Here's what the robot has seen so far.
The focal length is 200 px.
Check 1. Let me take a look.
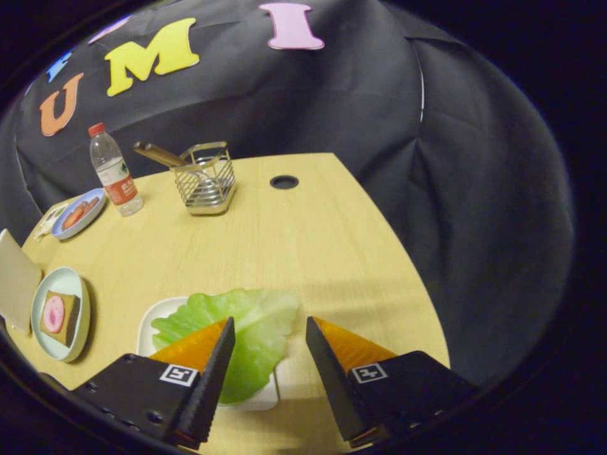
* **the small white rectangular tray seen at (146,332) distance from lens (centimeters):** 13
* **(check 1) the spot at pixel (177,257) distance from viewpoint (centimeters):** 23
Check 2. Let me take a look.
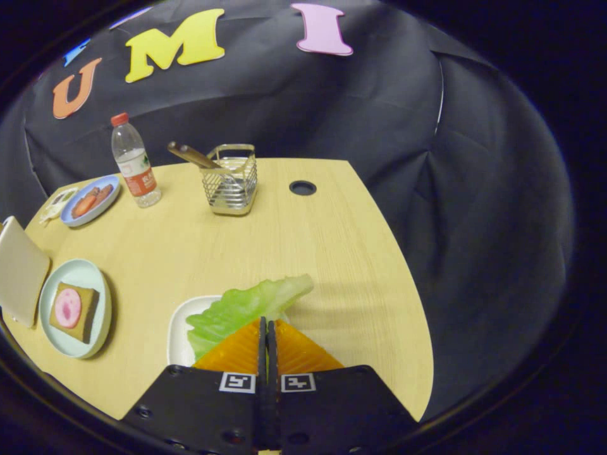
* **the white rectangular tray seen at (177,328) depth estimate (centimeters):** 17
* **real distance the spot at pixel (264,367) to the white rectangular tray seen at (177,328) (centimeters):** 16
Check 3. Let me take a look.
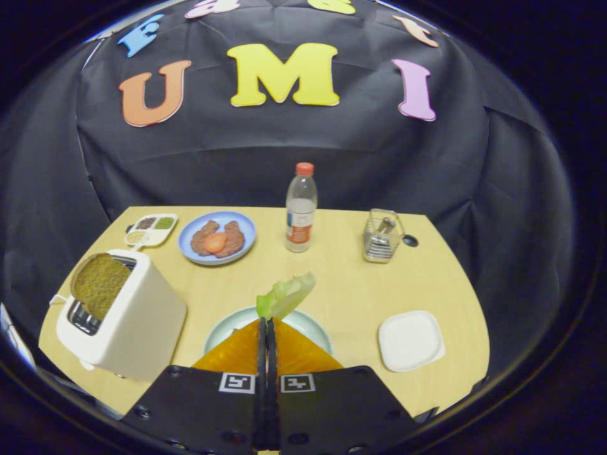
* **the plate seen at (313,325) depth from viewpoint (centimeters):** 30
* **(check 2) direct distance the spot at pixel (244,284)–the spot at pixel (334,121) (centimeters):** 60
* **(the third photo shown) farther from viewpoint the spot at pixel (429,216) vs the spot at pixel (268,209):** spot at pixel (429,216)
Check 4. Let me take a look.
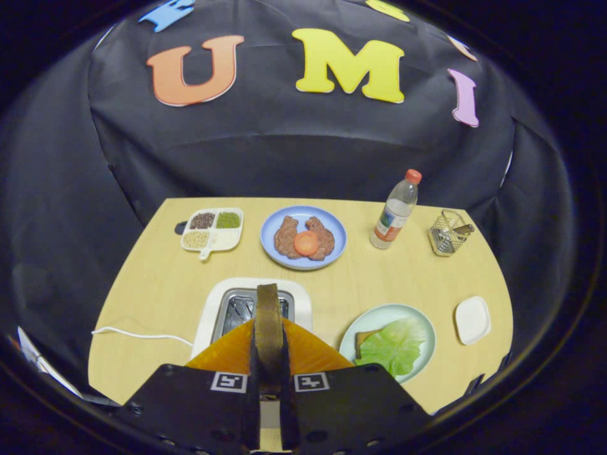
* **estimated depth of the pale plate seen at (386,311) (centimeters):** 34
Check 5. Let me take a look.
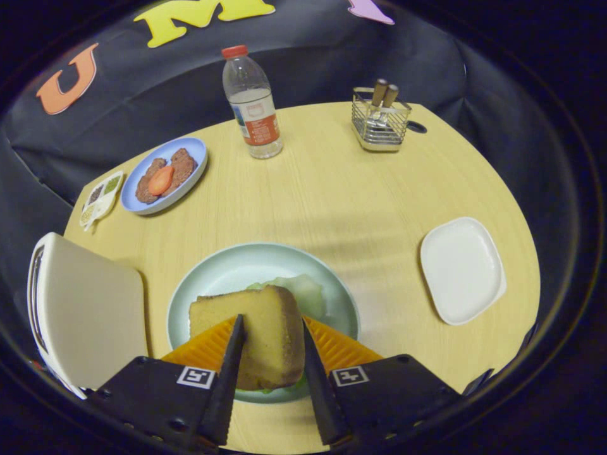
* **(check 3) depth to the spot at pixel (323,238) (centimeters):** 54
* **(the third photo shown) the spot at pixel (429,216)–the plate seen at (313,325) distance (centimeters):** 82
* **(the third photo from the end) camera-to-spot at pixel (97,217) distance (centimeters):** 54
